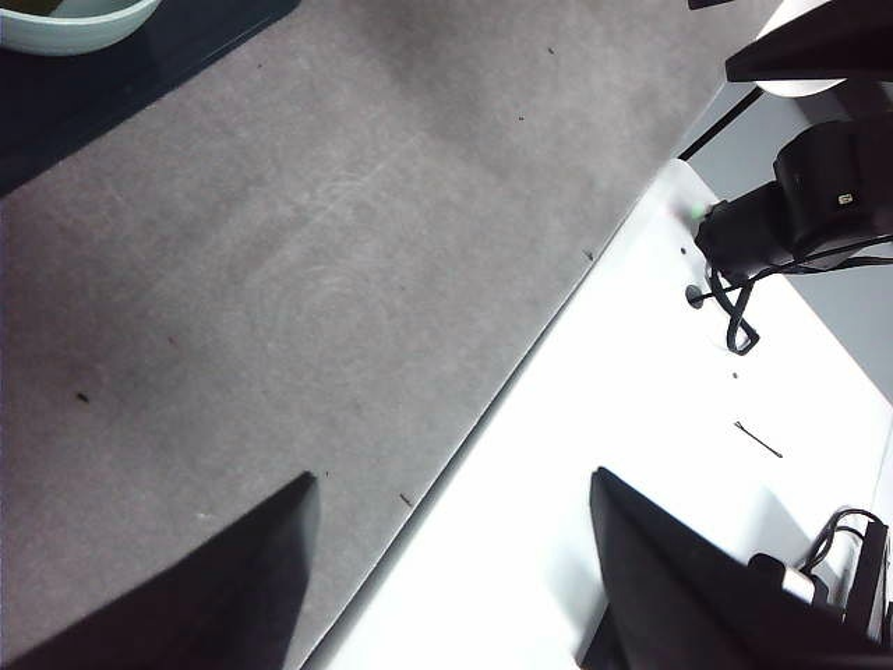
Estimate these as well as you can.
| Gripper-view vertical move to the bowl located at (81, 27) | up |
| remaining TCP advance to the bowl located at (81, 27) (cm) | 18.8 |
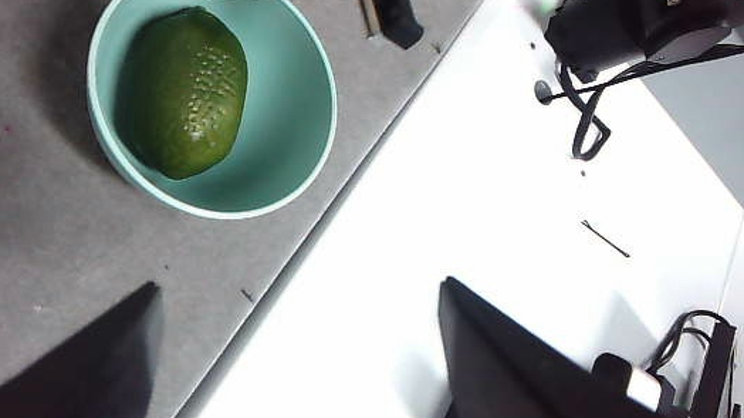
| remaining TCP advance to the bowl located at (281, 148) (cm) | 19.8 |
